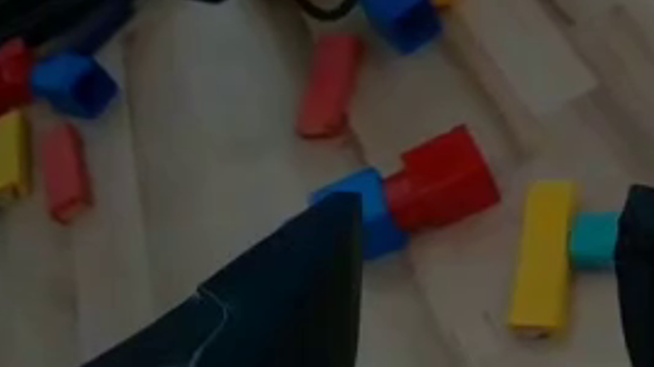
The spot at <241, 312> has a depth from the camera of 73 millimeters.
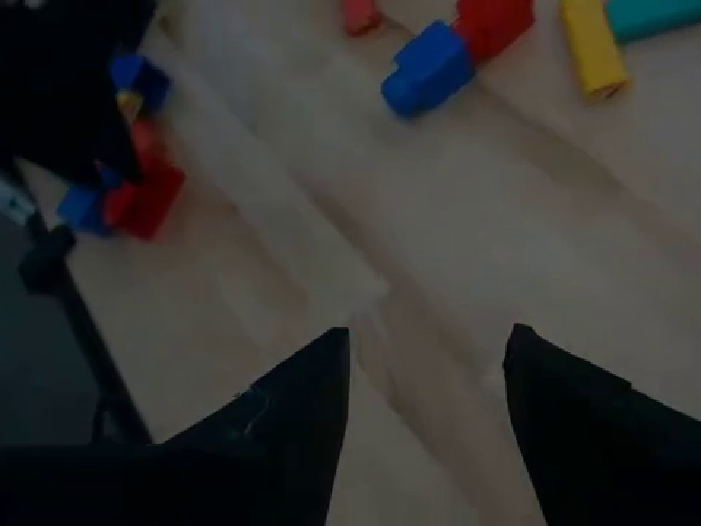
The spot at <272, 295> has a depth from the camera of 334 millimeters.
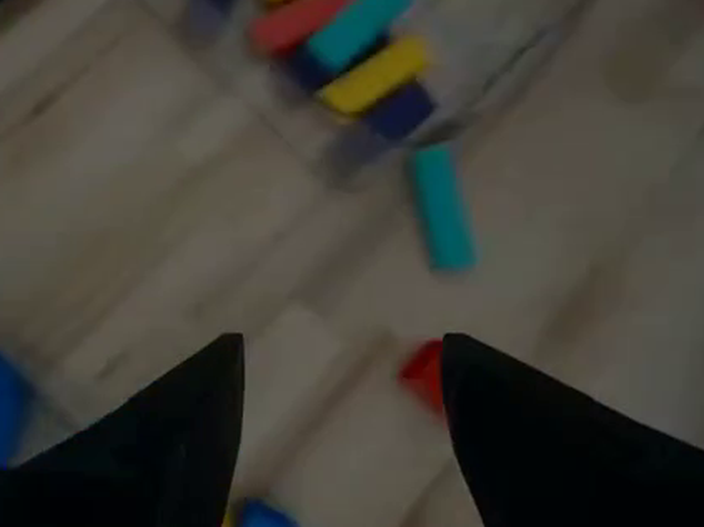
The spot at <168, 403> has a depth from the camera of 72 millimeters.
